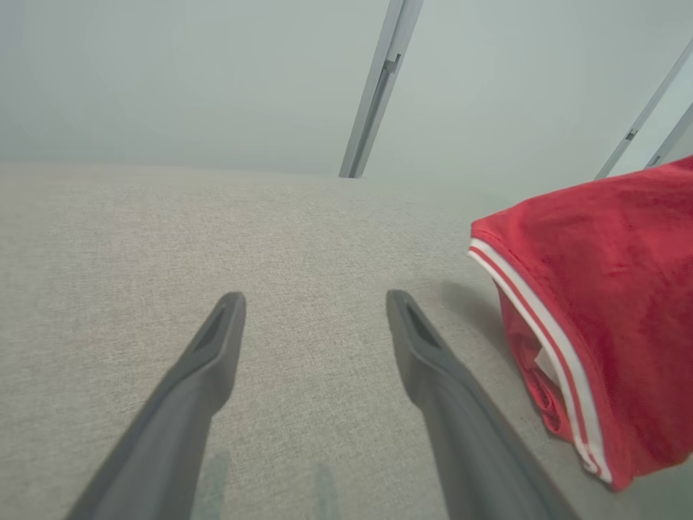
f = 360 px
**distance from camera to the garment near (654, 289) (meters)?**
0.188 m

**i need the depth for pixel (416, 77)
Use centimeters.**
72.2 cm

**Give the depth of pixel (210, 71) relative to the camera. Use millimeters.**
530 mm

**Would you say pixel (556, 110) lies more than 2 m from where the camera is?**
nope

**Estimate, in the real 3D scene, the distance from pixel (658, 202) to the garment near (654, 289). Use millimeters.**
46 mm

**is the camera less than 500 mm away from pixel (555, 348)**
yep

